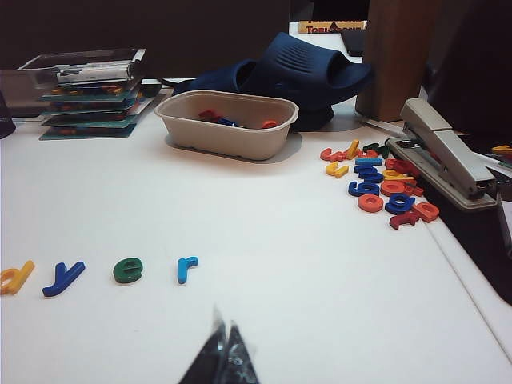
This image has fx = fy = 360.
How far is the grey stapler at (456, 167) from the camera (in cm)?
42.0
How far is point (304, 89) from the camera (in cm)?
49.7
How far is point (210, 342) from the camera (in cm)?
24.4
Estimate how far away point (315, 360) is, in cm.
23.4
